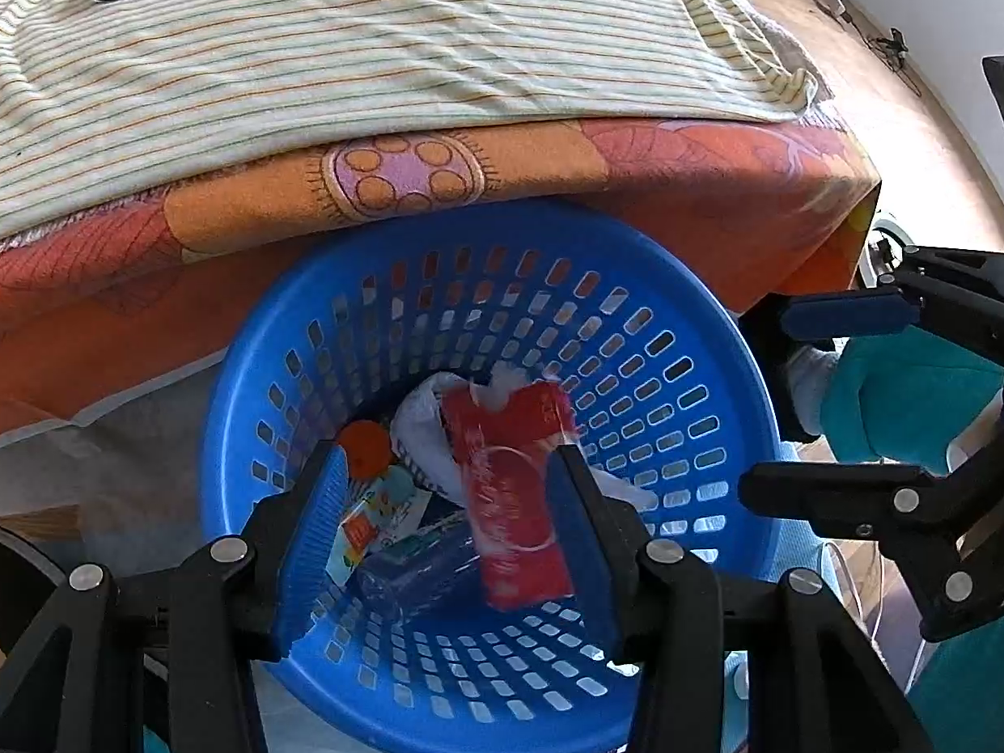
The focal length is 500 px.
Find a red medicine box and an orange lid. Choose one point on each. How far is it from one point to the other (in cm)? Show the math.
Red medicine box: at (510, 489), depth ≈ 29.8 cm
Orange lid: at (364, 445), depth ≈ 35.9 cm
Offset across the image ≈ 10.1 cm
Depth offset = 35.9 - 29.8 = 6.1 cm
Distance = sqrt(offset across the image^2 + depth offset^2) = sqrt(10.1^2 + 6.1^2) = 11.8 cm
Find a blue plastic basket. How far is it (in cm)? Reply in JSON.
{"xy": [699, 369], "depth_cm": 23.5}
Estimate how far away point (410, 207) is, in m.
0.16
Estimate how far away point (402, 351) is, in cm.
33.8
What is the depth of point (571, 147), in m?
0.18
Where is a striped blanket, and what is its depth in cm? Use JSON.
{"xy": [320, 29], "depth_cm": 17.8}
